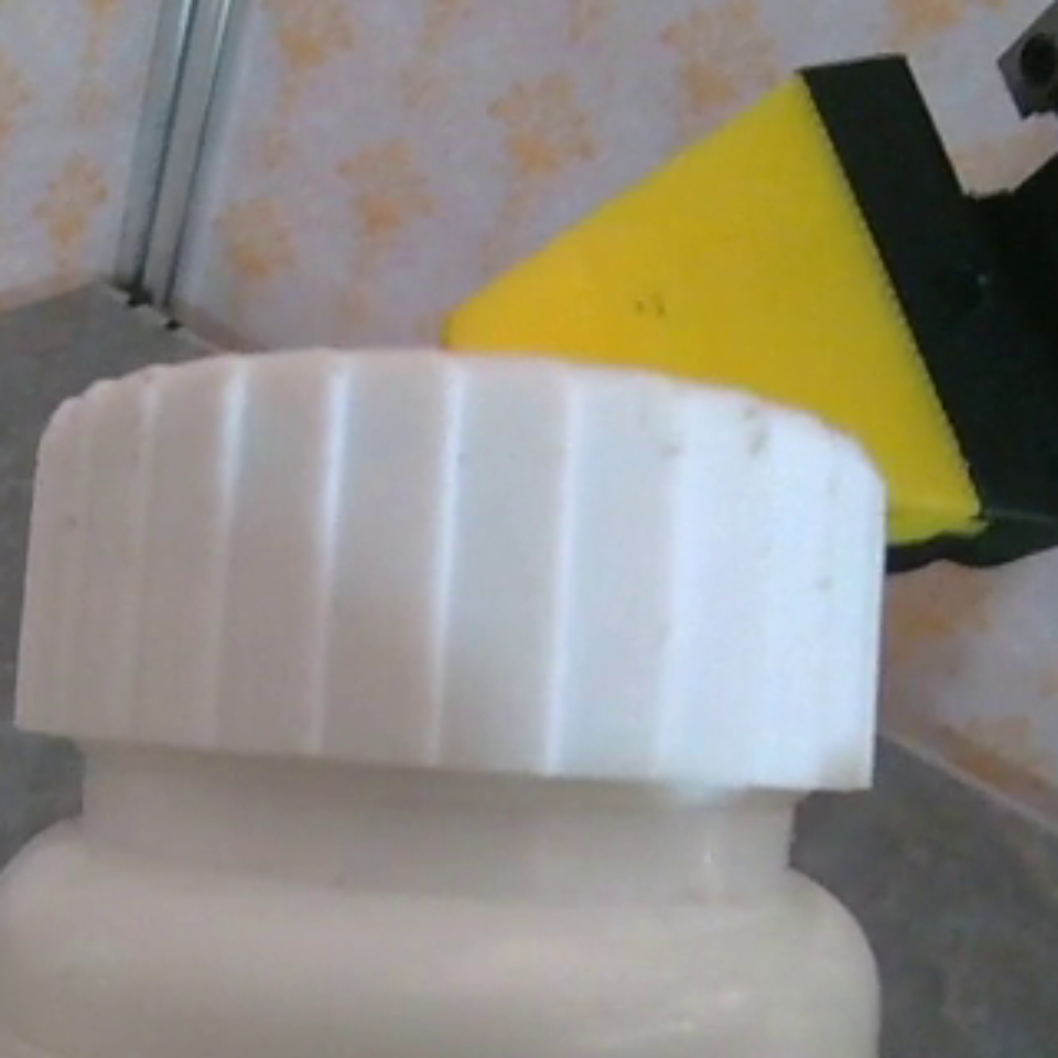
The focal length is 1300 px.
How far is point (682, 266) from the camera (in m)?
0.145
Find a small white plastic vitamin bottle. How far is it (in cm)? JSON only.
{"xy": [428, 1023], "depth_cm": 5.2}
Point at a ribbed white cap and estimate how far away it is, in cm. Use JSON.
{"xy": [381, 557], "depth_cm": 5.4}
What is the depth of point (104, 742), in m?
0.061
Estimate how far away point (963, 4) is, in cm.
54.0
